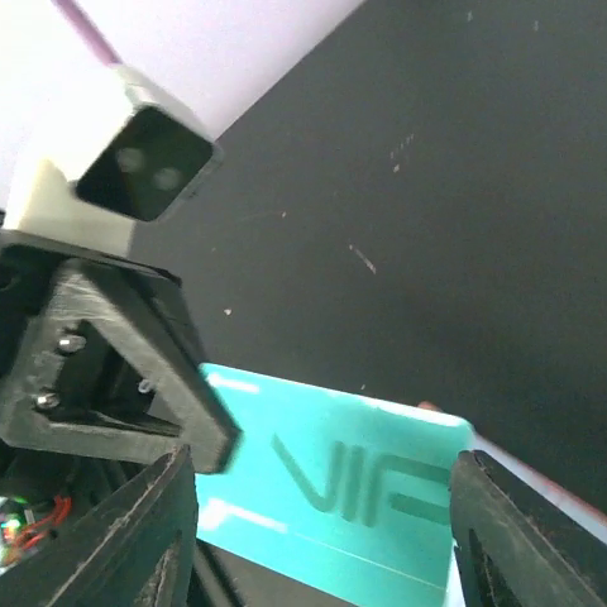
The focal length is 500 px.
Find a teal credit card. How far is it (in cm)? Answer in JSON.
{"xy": [330, 496], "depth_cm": 13.4}
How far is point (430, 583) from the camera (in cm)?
11.9
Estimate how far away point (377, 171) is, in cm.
46.3
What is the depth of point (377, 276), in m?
0.394
